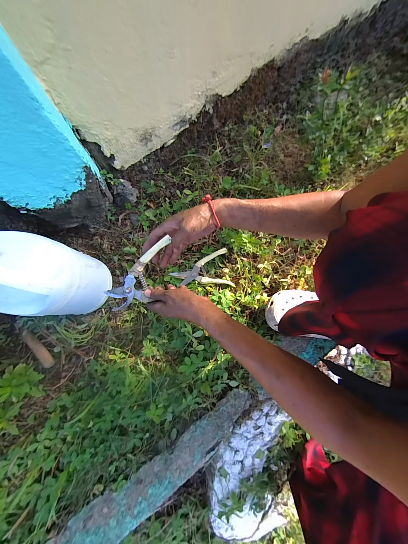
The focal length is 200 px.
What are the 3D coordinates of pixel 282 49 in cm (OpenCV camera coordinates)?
(20.9, -59.5, 52.6)

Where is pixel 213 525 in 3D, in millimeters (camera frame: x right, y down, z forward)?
(26, 683, 531)

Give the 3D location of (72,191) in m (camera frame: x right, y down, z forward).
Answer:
(-0.265, -0.162, 0.396)

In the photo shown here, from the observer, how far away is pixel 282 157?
25.96 inches

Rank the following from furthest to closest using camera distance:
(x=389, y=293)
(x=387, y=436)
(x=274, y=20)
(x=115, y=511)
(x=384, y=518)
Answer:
(x=274, y=20), (x=115, y=511), (x=384, y=518), (x=387, y=436), (x=389, y=293)

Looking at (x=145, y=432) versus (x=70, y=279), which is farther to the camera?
(x=145, y=432)

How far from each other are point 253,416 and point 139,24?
80.4 cm

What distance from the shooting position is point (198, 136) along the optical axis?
1.952 ft

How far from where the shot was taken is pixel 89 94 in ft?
1.12

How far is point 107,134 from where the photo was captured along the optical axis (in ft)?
1.36

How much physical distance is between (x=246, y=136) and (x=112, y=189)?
451 mm

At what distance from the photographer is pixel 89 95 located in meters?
0.34

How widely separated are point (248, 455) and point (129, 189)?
0.77 metres

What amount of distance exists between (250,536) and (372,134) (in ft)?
4.03

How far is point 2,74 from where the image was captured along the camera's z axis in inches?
8.80

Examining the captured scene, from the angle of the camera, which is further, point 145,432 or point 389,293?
point 145,432

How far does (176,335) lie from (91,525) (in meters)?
0.39

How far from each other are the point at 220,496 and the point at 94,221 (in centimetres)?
78.9

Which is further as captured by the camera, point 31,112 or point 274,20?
point 274,20

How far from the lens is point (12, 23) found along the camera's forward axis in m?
0.24

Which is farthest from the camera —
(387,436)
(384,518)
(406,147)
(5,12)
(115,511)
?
(406,147)

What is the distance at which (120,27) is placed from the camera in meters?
0.30

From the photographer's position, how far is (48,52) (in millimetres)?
273
